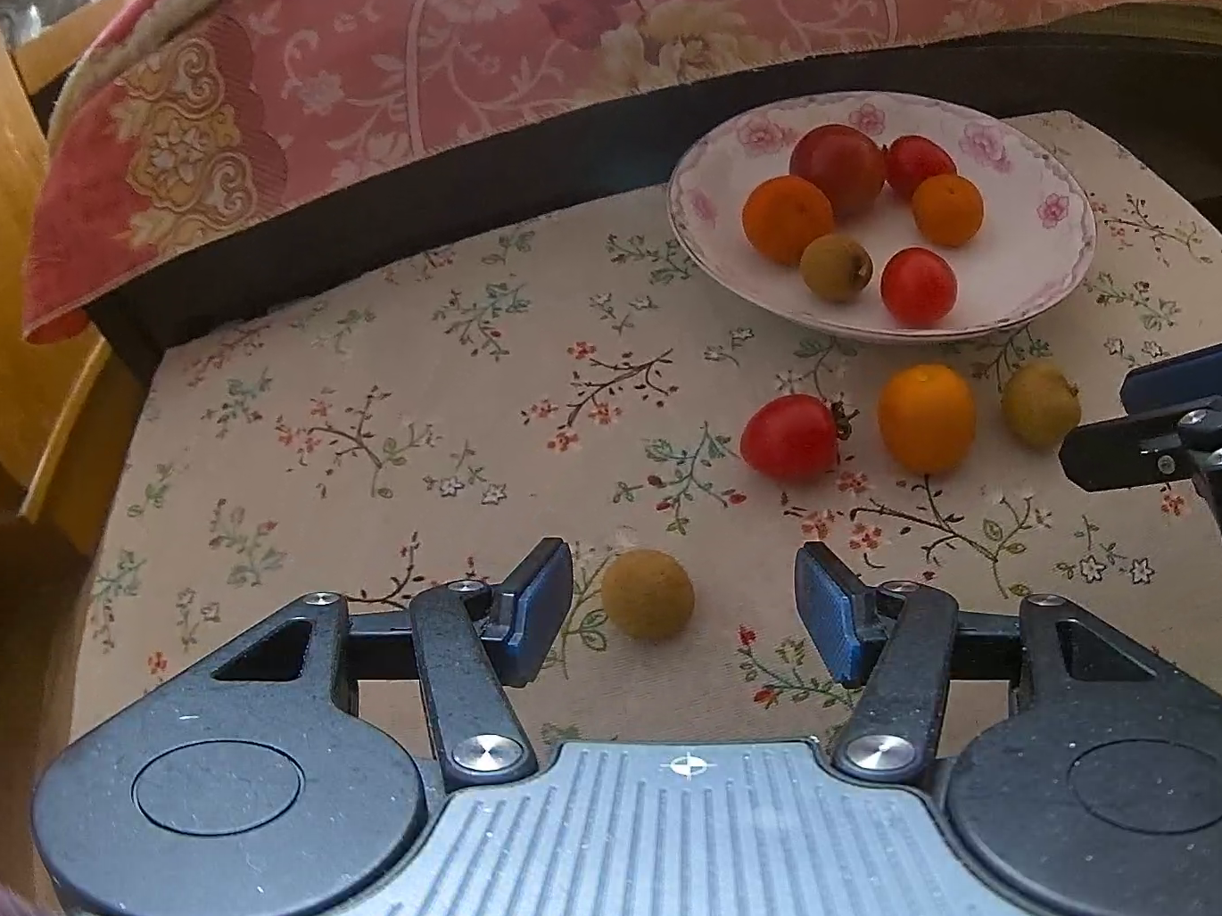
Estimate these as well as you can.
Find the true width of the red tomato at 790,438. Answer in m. Around 0.030 meters across.
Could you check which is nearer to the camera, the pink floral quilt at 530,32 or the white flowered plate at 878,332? The white flowered plate is closer.
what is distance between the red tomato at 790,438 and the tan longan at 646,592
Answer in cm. I get 6.4 centimeters.
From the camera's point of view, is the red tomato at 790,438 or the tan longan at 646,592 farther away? That's the red tomato.
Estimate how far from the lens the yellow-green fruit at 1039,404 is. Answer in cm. It's about 19.6 centimeters away.
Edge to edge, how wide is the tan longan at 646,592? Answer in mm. Around 26 millimeters, I'd say.
